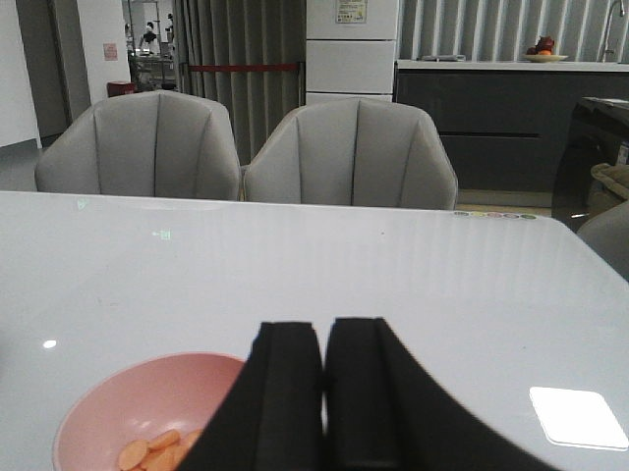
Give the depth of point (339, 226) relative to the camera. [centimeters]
78.4 cm
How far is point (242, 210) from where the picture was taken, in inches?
33.7 in
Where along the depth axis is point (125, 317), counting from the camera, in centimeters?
51.5 cm
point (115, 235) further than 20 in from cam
yep
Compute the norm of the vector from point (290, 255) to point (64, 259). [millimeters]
303 mm
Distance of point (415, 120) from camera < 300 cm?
yep
